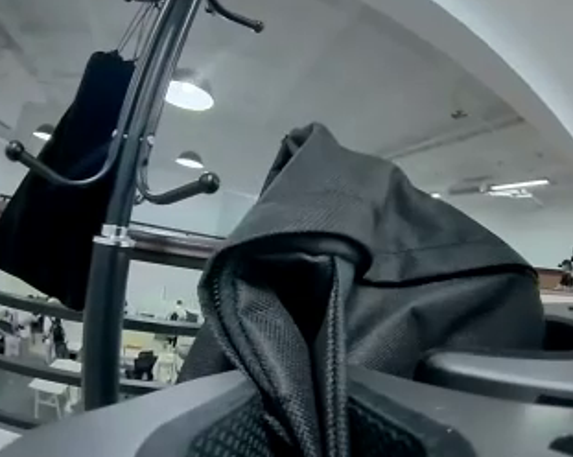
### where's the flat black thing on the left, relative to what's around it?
it's hanging on the coat rack, to the left of its post.

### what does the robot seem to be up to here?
probably handling or hanging up a bag

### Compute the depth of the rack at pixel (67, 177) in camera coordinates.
277 millimetres

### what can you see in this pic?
a dark grey fabric bag with a zipper, a coat rack with a black bag on it, ceiling lights, railings, parts of the gripper, and a room with tables and chairs in the background.

